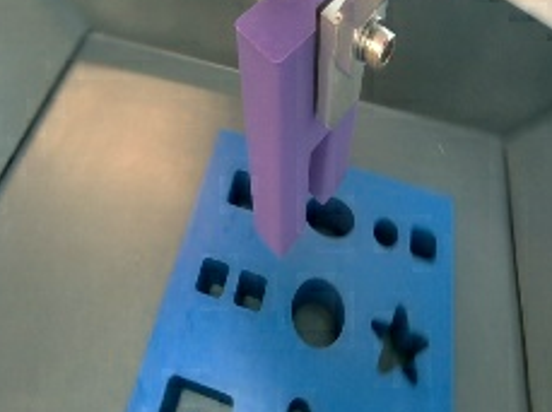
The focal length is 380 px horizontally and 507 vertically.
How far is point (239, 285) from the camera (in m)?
0.317
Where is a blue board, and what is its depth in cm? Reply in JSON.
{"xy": [336, 350], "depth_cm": 28.8}
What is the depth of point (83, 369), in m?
0.320
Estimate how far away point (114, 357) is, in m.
0.325
